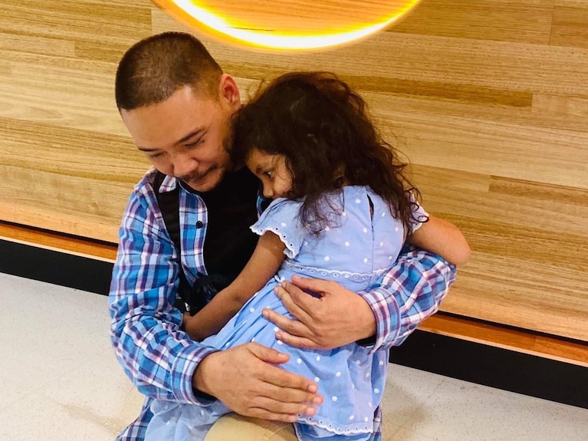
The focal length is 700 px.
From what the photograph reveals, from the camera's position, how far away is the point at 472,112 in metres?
1.69

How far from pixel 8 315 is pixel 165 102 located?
58.6 inches

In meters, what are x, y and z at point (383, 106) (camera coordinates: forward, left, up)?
(1.77, -0.23, 0.29)

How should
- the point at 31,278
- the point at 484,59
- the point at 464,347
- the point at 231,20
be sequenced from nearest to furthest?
1. the point at 231,20
2. the point at 484,59
3. the point at 464,347
4. the point at 31,278

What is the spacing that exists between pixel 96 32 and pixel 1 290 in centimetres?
99

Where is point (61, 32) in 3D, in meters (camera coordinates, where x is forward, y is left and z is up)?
(2.09, 0.69, 0.56)

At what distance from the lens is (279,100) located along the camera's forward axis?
1.12 meters

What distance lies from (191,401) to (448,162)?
99 cm

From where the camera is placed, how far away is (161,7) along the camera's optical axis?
3.50 feet

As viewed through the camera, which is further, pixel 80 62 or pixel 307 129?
pixel 80 62

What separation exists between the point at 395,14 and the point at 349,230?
33 cm

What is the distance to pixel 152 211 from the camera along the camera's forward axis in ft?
3.97

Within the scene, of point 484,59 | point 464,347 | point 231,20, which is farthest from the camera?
point 464,347

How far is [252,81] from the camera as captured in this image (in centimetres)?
190

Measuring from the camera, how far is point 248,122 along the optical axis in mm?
1126

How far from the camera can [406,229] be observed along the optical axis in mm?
1177

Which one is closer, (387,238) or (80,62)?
(387,238)

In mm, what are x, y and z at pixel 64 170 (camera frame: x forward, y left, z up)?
(2345, 768, 166)

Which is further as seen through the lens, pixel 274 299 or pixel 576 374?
pixel 576 374

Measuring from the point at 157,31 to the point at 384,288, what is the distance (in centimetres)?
119

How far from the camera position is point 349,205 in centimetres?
111

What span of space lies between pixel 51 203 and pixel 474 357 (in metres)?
1.50

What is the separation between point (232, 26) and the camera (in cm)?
109
